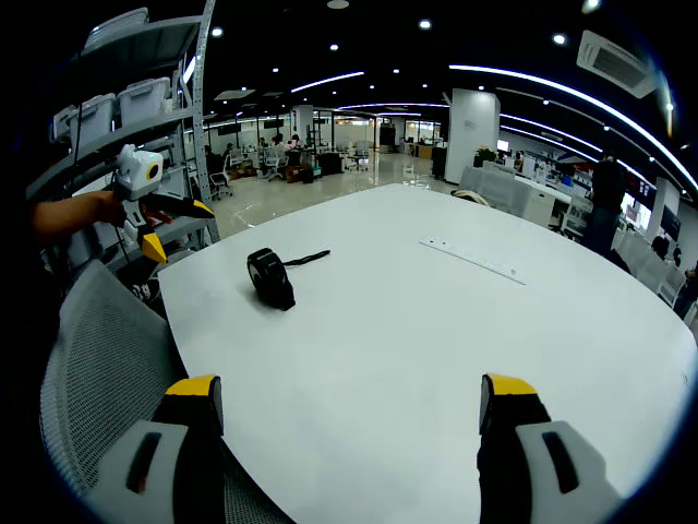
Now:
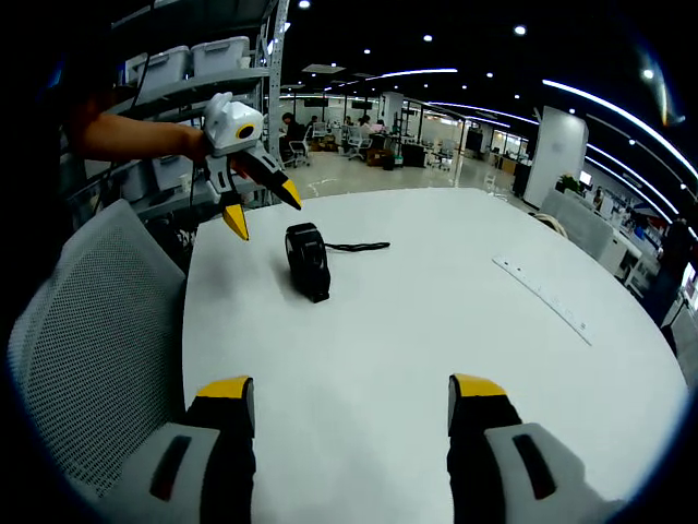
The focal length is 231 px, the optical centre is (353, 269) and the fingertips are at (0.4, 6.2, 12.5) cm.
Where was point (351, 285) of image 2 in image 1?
[310, 293]
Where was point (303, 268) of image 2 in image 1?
[268, 286]
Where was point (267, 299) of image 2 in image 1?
[246, 319]
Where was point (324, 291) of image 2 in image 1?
[290, 301]
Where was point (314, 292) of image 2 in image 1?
[283, 303]
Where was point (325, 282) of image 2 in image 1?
[289, 293]
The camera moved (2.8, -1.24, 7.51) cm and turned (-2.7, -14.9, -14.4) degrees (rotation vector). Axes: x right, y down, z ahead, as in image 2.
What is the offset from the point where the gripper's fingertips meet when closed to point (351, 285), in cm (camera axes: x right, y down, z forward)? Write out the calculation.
Match in image 1: (310, 293)
Lens distortion: too large to triangulate
Estimated depth ~ 34.6 cm
Right of the camera = (x - centre x) * depth / focal length = (351 - 353) * 34.6 / 231 = -0.3 cm
Down from the camera = (y - centre y) * depth / focal length = (285 - 269) * 34.6 / 231 = 2.4 cm
From the fingertips = (right, down, depth) - fingertips = (-0.3, 2.4, 34.6) - (0.4, 6.2, 12.5) = (-0.7, -3.8, 22.1) cm
Would the fingertips close on that exact spot? no
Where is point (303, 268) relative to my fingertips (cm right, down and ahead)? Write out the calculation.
Match in image 1: (268, 286)
Lens distortion: too large to triangulate
Estimated depth ~ 29.8 cm
Right of the camera = (x - centre x) * depth / focal length = (303 - 353) * 29.8 / 231 = -6.5 cm
Down from the camera = (y - centre y) * depth / focal length = (268 - 269) * 29.8 / 231 = -0.1 cm
From the fingertips = (right, down, depth) - fingertips = (-6.5, -0.1, 29.8) - (0.4, 6.2, 12.5) = (-6.9, -6.3, 17.3) cm
Would the fingertips close on that exact spot? no
